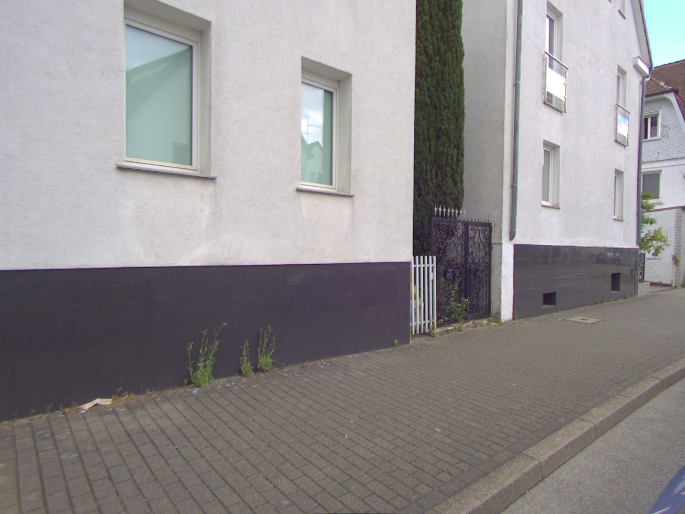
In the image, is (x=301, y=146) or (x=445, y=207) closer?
(x=301, y=146)

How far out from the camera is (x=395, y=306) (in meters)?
5.92

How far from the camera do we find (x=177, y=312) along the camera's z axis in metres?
4.03

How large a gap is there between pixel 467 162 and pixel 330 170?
4.05 meters

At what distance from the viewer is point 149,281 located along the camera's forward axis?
3.89 m

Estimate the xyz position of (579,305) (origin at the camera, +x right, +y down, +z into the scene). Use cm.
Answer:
(589, 115, 1037)

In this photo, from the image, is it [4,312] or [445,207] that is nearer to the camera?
[4,312]

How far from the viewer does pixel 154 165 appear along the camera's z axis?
4159 millimetres

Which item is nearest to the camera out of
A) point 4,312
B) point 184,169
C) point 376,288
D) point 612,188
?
point 4,312

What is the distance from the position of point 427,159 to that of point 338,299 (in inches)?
134

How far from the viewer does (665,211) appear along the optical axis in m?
18.5

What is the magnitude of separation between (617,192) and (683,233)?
911cm

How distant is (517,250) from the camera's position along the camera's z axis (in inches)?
328

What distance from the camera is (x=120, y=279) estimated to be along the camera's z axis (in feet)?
12.3

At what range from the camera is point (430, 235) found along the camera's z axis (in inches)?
286

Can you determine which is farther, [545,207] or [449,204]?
[545,207]

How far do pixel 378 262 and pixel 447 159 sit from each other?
2.78 metres

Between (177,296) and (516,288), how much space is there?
21.6ft

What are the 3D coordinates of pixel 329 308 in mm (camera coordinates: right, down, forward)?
(-152, 602, 5204)

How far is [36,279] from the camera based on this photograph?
3.37 metres

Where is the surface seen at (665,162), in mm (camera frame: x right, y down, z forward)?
(16017, -4530, 20430)

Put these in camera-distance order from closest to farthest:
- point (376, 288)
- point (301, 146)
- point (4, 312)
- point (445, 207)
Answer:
point (4, 312) → point (301, 146) → point (376, 288) → point (445, 207)

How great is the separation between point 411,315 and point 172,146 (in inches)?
154
